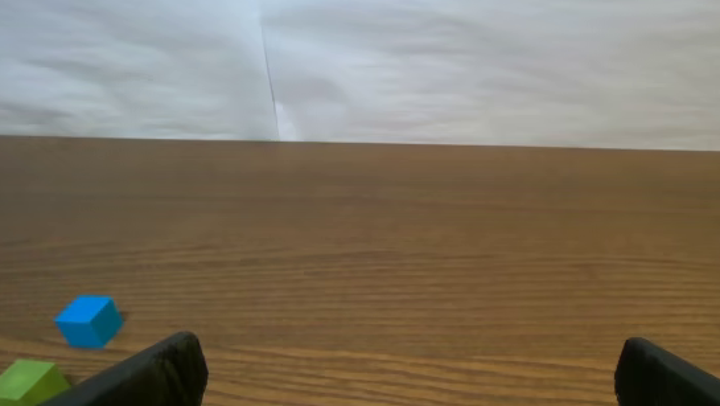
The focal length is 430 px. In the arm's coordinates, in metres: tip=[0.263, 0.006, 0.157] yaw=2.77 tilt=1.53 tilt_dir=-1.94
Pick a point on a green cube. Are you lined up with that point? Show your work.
Green cube: pixel (27, 385)
Going straight down, the gripper lands: below the picture
Gap right in the picture ≈ -0.231 m
Gap up in the picture ≈ 0.097 m
Picture right, in the arm's axes = (cos(yaw), sin(yaw)) = (cos(2.77), sin(2.77)) = (-0.932, 0.363)
Picture up, in the arm's axes = (-sin(yaw), cos(yaw)) = (-0.363, -0.932)
Move = gap right × picture right + gap up × picture up = -0.231 × (-0.932, 0.363) + 0.097 × (-0.363, -0.932) = (0.180, -0.174) m
New position = tip + move = (0.263, 0.006) + (0.180, -0.174) = (0.443, -0.168) m
Distance to move = √(0.180² + (-0.174)²) = 0.250 m
Lined up (within 0.02 m)? 0.250 ≥ 0.02, so no
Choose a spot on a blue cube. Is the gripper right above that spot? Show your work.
Blue cube: pixel (87, 319)
Going straight down, the gripper lands: below the picture
Gap right in the picture ≈ -0.234 m
Gap up in the picture ≈ 0.154 m
Picture right, in the arm's axes = (cos(yaw), sin(yaw)) = (cos(2.77), sin(2.77)) = (-0.932, 0.363)
Picture up, in the arm's axes = (-sin(yaw), cos(yaw)) = (-0.363, -0.932)
Move = gap right × picture right + gap up × picture up = -0.234 × (-0.932, 0.363) + 0.154 × (-0.363, -0.932) = (0.162, -0.228) m
New position = tip + move = (0.263, 0.006) + (0.162, -0.228) = (0.425, -0.222) m
Distance to move = √(0.162² + (-0.228)²) = 0.280 m
Lined up (within 0.02 m)? 0.280 ≥ 0.02, so no
